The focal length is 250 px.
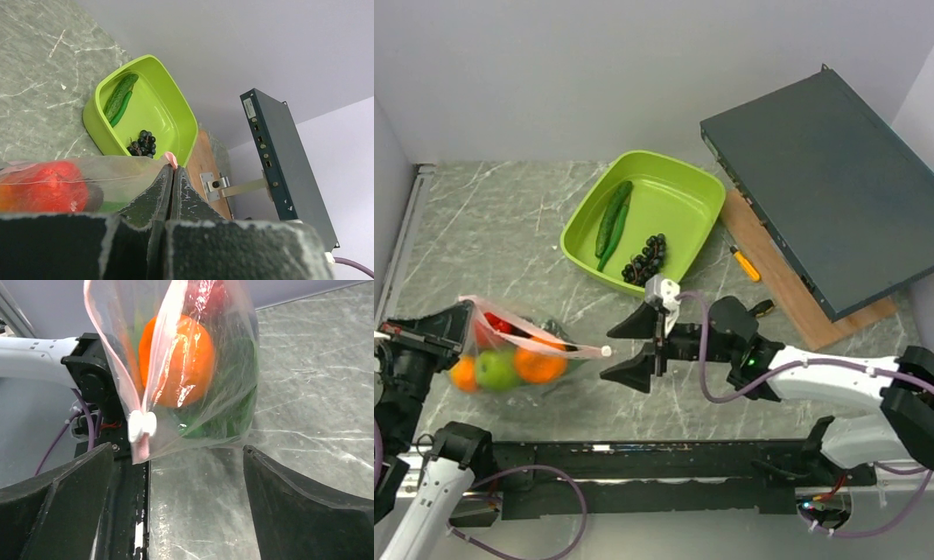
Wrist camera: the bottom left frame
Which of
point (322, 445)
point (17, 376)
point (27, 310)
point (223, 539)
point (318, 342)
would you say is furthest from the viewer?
point (27, 310)

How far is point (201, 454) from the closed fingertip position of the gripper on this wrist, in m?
0.226

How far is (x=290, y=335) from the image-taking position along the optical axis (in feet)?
1.610

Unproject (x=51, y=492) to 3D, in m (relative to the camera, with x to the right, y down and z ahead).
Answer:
(-0.046, 0.024, 0.084)

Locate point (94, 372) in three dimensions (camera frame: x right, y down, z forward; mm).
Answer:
(-125, -64, 342)

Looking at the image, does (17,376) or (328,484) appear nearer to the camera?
(328,484)

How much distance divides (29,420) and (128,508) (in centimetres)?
31.7

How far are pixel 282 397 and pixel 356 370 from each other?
0.126m

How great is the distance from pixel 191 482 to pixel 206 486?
0.022 m

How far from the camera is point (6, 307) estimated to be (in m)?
0.566

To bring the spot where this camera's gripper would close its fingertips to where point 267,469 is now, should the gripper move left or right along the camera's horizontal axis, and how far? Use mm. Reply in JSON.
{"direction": "right", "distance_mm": 40}

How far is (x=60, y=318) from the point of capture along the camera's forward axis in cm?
62.8

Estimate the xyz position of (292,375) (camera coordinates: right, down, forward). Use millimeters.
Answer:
(177, -75, 425)

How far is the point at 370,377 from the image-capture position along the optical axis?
38.5 centimetres

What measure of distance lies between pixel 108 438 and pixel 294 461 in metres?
0.285

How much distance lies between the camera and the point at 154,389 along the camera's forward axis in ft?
0.399

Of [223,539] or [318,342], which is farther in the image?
[318,342]

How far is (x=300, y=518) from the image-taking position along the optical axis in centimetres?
7.6

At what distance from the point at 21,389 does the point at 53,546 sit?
24.83 inches

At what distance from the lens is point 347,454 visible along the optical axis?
1.049 ft

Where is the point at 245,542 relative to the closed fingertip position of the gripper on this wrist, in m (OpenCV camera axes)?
(0.072, 0.121, 0.136)

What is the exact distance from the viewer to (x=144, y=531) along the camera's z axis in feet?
1.049

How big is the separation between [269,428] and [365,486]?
13.3 cm

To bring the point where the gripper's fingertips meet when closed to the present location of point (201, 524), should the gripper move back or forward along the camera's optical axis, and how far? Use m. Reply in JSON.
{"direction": "forward", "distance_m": 0.160}

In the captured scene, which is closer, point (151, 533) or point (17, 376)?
point (151, 533)

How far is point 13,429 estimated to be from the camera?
50.9 centimetres

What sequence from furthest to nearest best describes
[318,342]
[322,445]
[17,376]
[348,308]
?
[348,308] → [318,342] → [17,376] → [322,445]
